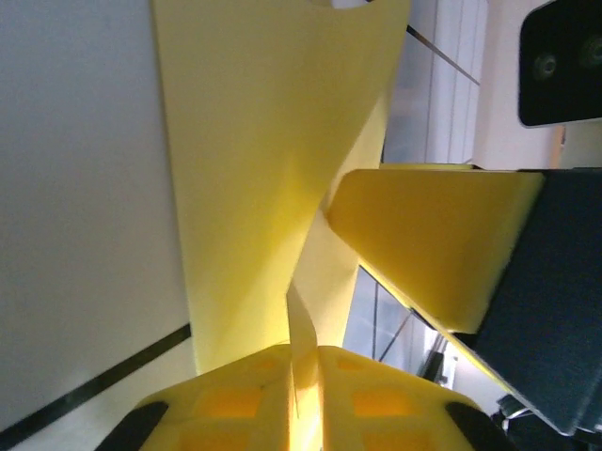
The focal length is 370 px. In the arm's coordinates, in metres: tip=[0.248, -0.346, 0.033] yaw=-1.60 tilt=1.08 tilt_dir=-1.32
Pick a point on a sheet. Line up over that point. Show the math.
Sheet: pixel (254, 169)
Where the gripper would land: (231, 339)
Offset right in the image ≈ 0.012 m
Offset up in the image ≈ 0.047 m
Image right, in the arm's axes = (cos(yaw), sin(yaw)) = (cos(-1.60), sin(-1.60)) = (-0.029, -1.000)
Image up, in the arm's axes = (-sin(yaw), cos(yaw)) = (1.000, -0.029)
Move = offset right × image right + offset up × image up = 0.012 × (-0.029, -1.000) + 0.047 × (1.000, -0.029) = (0.047, -0.013) m
New position = tip + move = (0.248, -0.346) + (0.047, -0.013) = (0.295, -0.359) m
Length of the move = √(0.047² + (-0.013)²) = 0.049 m
Lined up already (within 0.02 m)? 0.049 ≥ 0.02, so no
